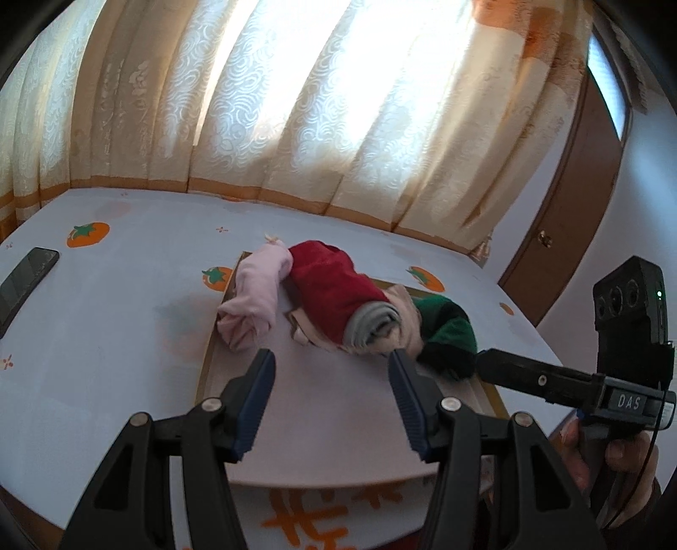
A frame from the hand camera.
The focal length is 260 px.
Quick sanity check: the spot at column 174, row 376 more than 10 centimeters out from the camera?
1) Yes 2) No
1)
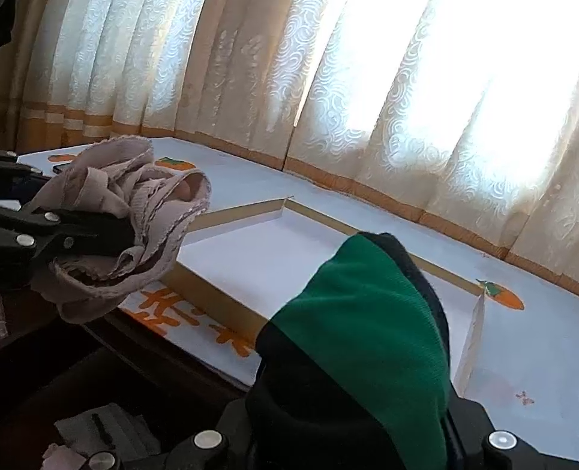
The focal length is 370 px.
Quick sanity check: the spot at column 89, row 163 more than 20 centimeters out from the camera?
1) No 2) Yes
1)
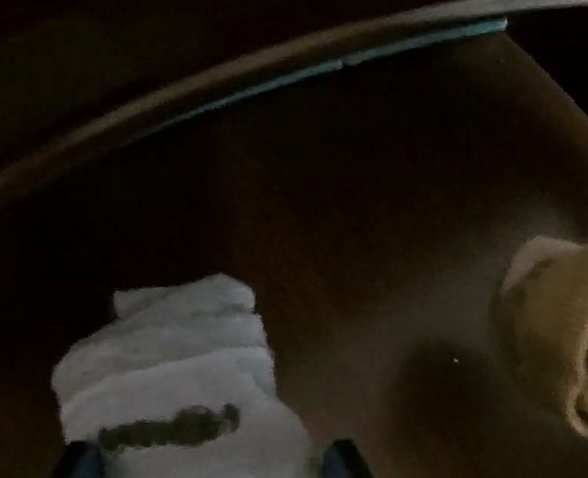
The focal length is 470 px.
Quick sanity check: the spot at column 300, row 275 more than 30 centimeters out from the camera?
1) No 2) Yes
1)
